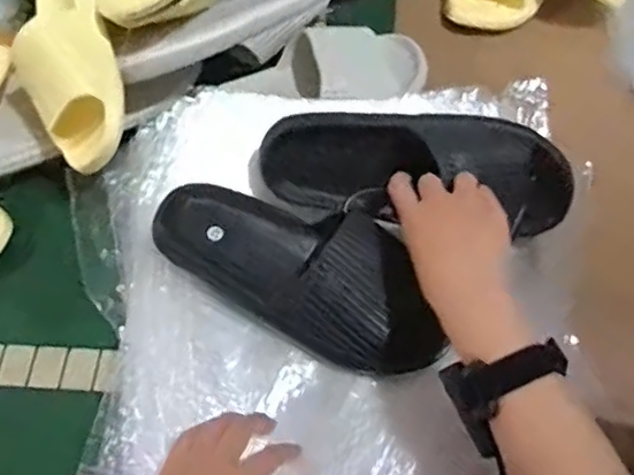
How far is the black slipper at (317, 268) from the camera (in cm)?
55.4
